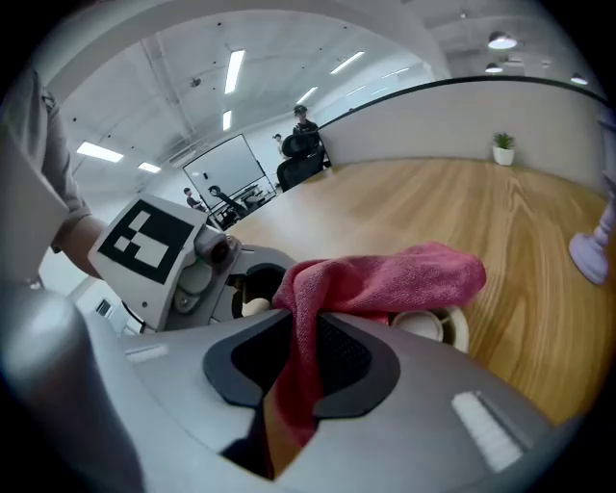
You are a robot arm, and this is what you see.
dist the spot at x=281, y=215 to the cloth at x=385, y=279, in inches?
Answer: About 16.7 in.
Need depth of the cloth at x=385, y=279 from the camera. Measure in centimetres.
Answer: About 10.7 cm.
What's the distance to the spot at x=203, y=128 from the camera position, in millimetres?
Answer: About 3426 mm.
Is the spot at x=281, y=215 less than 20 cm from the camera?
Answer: No.
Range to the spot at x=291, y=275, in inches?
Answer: About 4.7 in.
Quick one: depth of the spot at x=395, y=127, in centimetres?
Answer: About 42.0 cm.
